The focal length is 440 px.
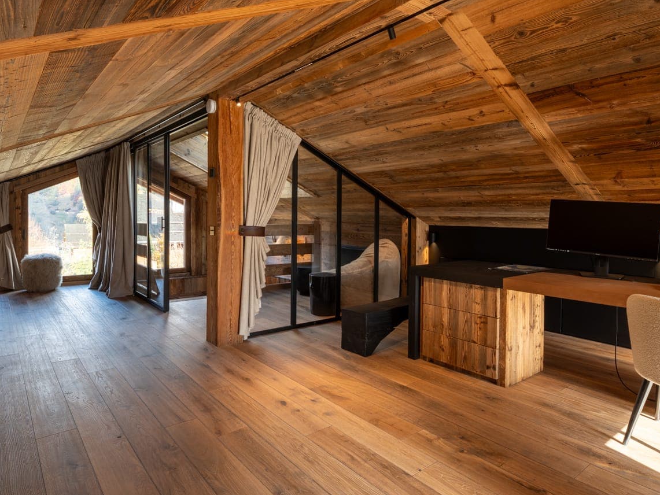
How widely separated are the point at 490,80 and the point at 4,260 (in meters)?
7.00

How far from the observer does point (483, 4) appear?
2242 millimetres

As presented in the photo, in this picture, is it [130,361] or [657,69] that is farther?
[130,361]

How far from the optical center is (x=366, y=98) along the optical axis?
3.41 meters

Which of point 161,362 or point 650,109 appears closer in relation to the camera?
point 650,109

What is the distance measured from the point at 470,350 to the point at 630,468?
1.27 meters

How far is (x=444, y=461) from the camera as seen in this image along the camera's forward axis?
6.96ft

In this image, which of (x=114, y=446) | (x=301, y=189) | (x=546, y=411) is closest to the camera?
(x=114, y=446)

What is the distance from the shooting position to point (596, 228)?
121 inches

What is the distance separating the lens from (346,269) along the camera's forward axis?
202 inches

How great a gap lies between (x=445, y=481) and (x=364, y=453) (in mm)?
406

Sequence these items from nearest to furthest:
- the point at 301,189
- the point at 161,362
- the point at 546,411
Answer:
the point at 546,411 → the point at 161,362 → the point at 301,189

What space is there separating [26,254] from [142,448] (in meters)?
6.04

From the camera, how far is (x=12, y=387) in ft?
9.75

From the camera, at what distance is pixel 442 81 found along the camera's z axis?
9.56ft

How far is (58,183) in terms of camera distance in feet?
23.1

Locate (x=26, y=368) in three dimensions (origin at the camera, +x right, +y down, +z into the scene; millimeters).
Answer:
(-2262, 899, 3334)

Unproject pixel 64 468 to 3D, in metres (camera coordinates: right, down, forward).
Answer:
(-1.21, 1.01, 2.06)

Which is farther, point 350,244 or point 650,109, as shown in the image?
point 350,244

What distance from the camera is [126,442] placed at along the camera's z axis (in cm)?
229

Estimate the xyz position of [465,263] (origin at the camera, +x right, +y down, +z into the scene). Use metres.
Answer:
(1.22, 0.14, 3.98)

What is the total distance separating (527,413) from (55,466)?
249cm

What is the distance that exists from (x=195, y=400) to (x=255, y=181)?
2.00 metres
